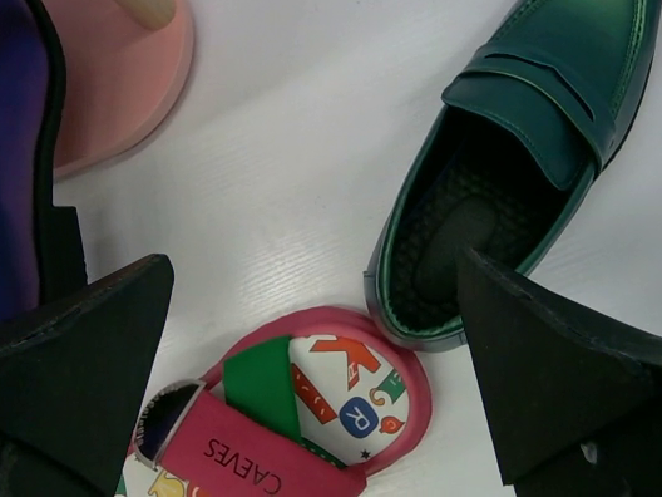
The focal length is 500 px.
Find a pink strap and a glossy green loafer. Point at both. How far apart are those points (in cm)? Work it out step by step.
Pink strap: at (233, 458), depth ≈ 26.0 cm
Glossy green loafer: at (537, 114), depth ≈ 24.1 cm
Offset in the image plane ≈ 23.4 cm
Depth offset = 26.0 - 24.1 = 1.9 cm
Distance = sqrt(offset in the image plane^2 + depth offset^2) = sqrt(23.4^2 + 1.9^2) = 23.5 cm
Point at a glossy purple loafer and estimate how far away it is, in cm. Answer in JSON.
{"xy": [5, 255], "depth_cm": 26.0}
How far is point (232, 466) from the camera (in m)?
0.26
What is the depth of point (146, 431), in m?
0.28
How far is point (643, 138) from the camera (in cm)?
31.0
